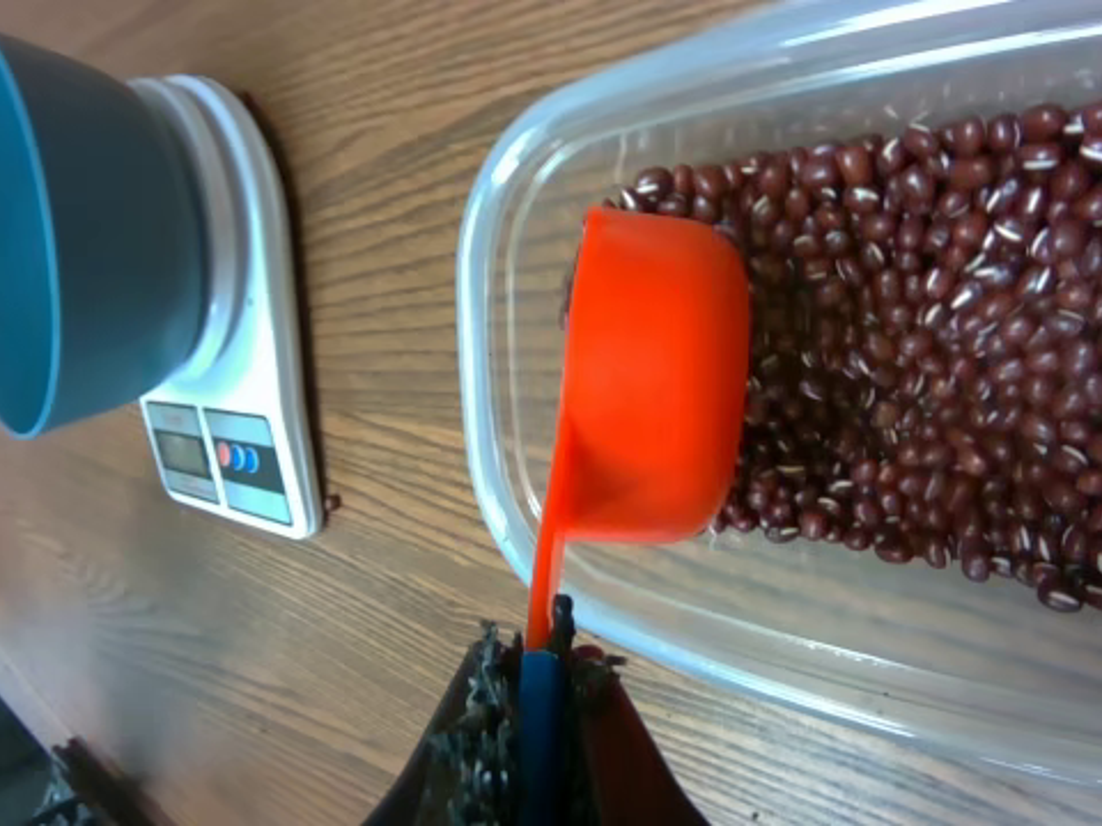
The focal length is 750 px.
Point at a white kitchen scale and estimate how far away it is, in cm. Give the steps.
Pixel: (226, 411)
Edges: (185, 76), (239, 522)
Span in the image = sqrt((239 - 185)^2 + (522 - 76)^2) = 449 px
True span ≈ 21.7 cm
Distance from the camera = focal length * true span / span in the image = 750 * 21.7 / 449 = 36.2 cm
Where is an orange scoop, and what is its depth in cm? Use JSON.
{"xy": [653, 379], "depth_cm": 12.3}
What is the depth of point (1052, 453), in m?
0.14
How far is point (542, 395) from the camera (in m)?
0.18
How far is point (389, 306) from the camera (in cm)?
30.7
